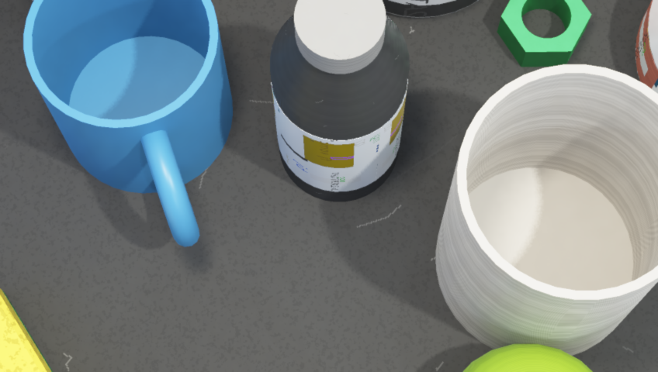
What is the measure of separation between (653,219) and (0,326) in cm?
24.7

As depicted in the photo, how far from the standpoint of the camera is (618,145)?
21.63 inches

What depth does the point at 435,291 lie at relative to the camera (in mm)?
593

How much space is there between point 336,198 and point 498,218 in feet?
0.216

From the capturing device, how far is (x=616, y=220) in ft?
1.957

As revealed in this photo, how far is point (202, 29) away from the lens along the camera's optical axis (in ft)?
1.904

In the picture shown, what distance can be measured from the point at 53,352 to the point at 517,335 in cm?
18.3

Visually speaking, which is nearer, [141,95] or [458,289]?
[458,289]

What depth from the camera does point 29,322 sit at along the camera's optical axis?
0.589 m

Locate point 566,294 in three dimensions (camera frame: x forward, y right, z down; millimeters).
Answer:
(479, 77, 35)

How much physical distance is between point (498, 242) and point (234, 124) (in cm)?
11.9

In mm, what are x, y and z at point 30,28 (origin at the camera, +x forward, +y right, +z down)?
(538, -108, -57)

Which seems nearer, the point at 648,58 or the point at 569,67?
the point at 569,67

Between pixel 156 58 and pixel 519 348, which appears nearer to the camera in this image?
pixel 519 348

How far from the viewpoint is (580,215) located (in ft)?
1.959

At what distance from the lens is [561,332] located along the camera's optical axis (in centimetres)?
53.0

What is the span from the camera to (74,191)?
60.5cm

